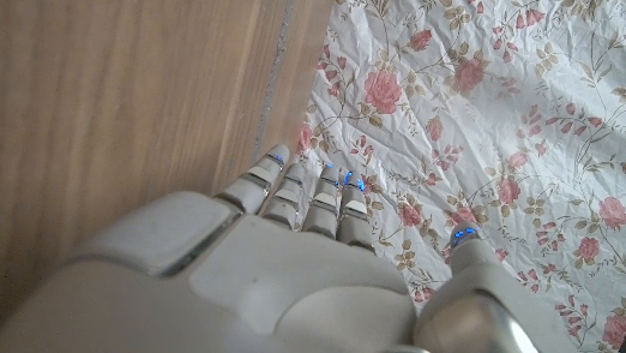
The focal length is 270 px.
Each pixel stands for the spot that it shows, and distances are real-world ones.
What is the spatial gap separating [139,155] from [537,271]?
2.387 feet

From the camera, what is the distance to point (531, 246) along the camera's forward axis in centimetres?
52.8

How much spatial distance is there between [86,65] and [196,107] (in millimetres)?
71

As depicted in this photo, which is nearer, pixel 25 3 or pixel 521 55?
pixel 25 3

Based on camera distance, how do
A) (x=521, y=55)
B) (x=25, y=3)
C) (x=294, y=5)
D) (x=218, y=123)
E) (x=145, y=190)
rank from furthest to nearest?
(x=521, y=55), (x=294, y=5), (x=218, y=123), (x=145, y=190), (x=25, y=3)

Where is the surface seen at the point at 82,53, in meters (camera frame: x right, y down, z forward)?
(-0.079, -0.040, 0.103)

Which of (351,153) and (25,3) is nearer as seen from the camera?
(25,3)

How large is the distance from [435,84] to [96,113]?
21.39 inches

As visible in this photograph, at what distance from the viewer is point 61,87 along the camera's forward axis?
100mm

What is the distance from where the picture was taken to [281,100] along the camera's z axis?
0.352 metres

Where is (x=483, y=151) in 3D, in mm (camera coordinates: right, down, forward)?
(353, -47, 515)

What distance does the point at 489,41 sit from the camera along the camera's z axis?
0.479m

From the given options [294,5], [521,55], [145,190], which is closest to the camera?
[145,190]

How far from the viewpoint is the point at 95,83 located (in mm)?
110

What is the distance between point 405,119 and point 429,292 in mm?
355

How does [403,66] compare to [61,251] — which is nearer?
[61,251]

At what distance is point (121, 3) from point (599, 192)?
0.778m

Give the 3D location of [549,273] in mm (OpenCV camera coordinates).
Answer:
(517, 195, 535)

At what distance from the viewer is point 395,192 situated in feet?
1.816

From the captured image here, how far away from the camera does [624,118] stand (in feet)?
1.538

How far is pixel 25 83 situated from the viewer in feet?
0.296

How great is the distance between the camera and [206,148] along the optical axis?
0.204 metres

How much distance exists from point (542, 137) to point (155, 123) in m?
0.659
